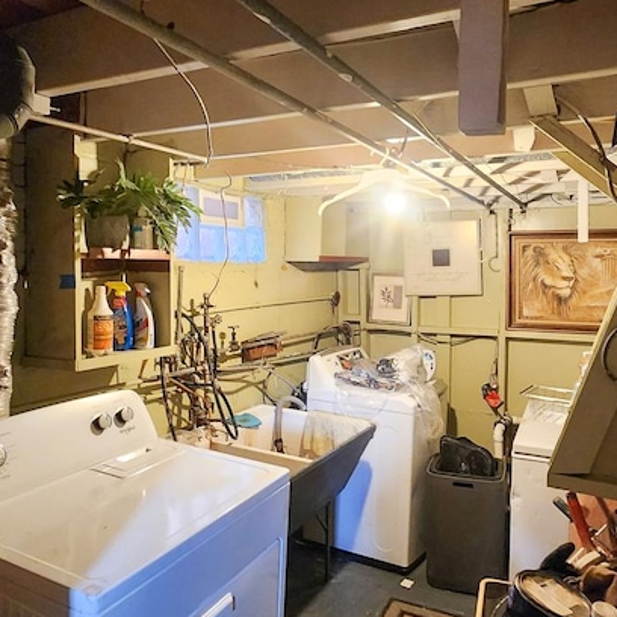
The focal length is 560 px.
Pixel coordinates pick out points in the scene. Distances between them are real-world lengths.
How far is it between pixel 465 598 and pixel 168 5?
10.3 ft

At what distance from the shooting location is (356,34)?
1203 mm

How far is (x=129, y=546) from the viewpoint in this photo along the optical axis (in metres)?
1.39

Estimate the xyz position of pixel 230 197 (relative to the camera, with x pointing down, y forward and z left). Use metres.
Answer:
(-0.65, 3.25, 0.45)

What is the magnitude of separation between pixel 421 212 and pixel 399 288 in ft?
1.99

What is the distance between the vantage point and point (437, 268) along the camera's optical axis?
4.19 meters

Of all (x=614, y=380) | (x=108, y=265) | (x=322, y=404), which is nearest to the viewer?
(x=614, y=380)

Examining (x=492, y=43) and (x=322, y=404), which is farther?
(x=322, y=404)

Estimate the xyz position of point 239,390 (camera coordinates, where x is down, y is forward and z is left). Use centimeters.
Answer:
(50, 338, 41)

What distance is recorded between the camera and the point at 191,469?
191 cm

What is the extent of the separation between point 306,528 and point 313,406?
2.56ft

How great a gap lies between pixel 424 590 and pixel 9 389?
8.05 ft

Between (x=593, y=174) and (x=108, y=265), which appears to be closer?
(x=593, y=174)

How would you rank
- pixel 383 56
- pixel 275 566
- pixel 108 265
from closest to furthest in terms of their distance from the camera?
pixel 383 56
pixel 275 566
pixel 108 265

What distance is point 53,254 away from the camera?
2.05 meters

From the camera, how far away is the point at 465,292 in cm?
414

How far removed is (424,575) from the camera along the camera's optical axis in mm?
3276

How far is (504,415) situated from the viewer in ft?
12.9

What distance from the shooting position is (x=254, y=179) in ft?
10.7

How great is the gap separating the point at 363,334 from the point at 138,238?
2.66m

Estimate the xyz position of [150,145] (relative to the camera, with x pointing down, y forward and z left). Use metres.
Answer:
(-0.63, 2.18, 0.61)

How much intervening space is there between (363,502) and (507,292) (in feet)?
5.97

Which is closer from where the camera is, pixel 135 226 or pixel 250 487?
pixel 250 487
